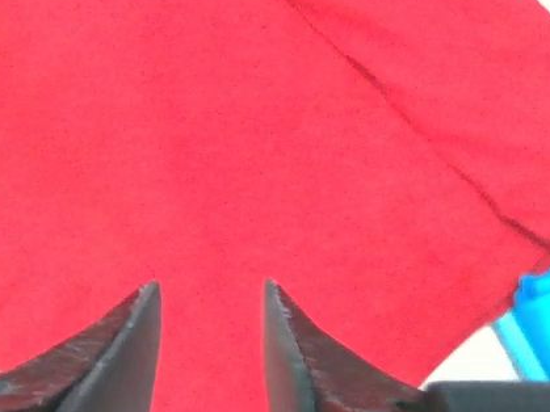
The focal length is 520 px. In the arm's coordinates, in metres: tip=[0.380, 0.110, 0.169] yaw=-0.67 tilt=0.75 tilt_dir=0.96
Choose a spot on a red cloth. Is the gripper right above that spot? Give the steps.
Red cloth: pixel (58, 114)
Going straight down, the gripper lands at: (236, 229)
Offset right in the image ≈ -0.105 m
Offset up in the image ≈ 0.067 m
Image right, in the arm's axes = (cos(yaw), sin(yaw)) = (cos(-0.67), sin(-0.67)) = (0.784, -0.621)
Image up, in the arm's axes = (-sin(yaw), cos(yaw)) = (0.621, 0.784)
Move = offset right × image right + offset up × image up = -0.105 × (0.784, -0.621) + 0.067 × (0.621, 0.784) = (-0.041, 0.118) m
New position = tip + move = (0.380, 0.110) + (-0.041, 0.118) = (0.339, 0.228) m
Distance to move = √((-0.041)² + 0.118²) = 0.125 m
Lined up (within 0.02 m)? 0.125 ≥ 0.02, so no
